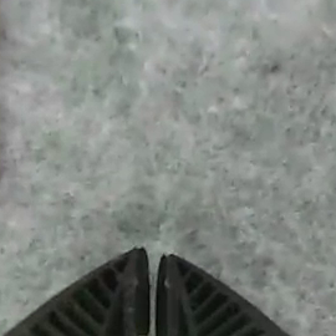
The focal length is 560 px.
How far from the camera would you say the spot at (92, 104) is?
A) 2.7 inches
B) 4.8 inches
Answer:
B
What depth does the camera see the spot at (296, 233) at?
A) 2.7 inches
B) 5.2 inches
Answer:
B
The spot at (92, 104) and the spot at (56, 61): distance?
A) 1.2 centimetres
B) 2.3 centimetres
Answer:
A
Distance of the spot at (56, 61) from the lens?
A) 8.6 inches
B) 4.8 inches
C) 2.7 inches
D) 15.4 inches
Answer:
B
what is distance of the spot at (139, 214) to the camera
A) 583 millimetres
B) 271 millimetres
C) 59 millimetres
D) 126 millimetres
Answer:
D
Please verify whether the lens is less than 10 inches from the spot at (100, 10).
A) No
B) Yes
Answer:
B
